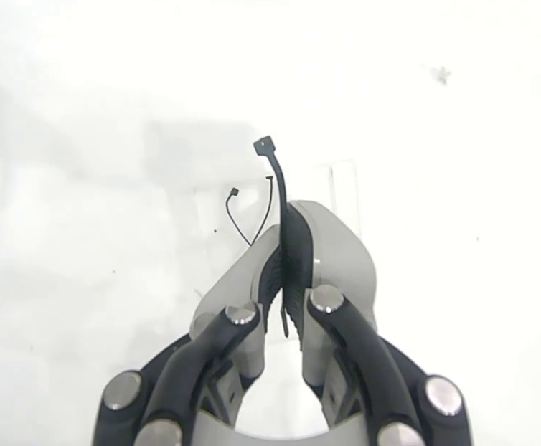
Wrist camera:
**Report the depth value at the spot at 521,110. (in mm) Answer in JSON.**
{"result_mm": 188}

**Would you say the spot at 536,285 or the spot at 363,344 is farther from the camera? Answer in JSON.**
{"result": "spot at 536,285"}

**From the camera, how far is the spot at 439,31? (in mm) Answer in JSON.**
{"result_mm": 178}

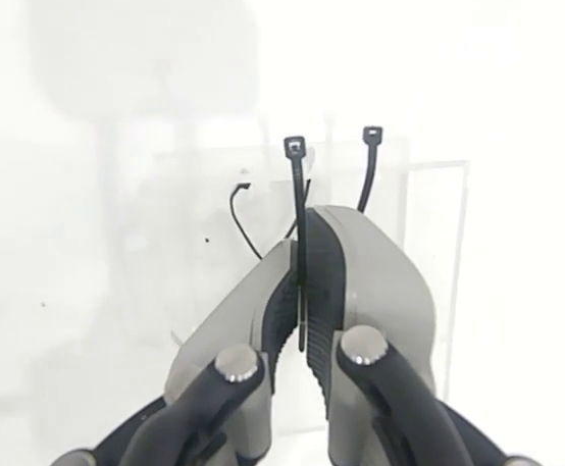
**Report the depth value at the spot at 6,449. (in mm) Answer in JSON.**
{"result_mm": 196}

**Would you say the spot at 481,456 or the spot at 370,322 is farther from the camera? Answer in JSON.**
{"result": "spot at 370,322"}

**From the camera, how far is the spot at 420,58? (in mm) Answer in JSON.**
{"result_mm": 155}

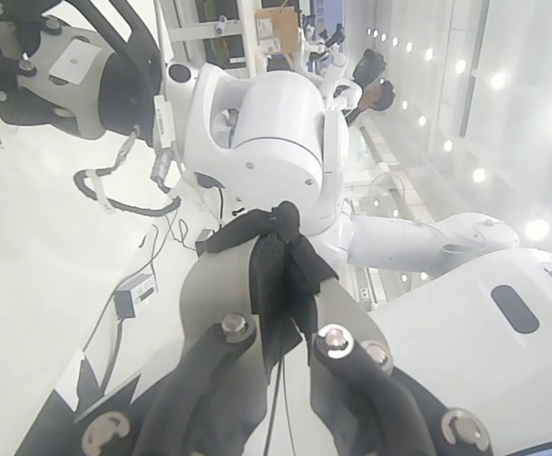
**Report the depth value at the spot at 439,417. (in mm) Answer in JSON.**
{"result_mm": 71}

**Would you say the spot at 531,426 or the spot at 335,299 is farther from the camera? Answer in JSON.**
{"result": "spot at 531,426"}

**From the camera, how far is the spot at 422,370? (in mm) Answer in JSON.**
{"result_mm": 362}

